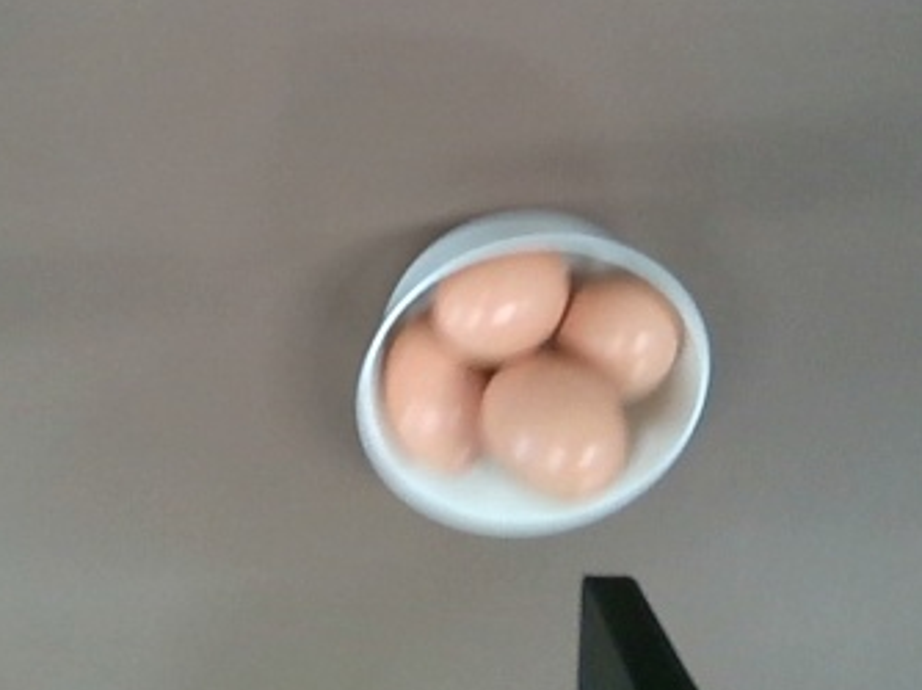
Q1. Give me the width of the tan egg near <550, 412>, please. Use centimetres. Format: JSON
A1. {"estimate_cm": 4.9}

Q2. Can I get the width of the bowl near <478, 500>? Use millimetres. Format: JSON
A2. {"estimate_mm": 116}

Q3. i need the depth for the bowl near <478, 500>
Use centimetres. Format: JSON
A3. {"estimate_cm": 39.1}

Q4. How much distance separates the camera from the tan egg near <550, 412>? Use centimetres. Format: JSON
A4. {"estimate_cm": 34.4}

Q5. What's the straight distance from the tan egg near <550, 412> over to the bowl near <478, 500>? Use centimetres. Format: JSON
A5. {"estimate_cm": 6.5}

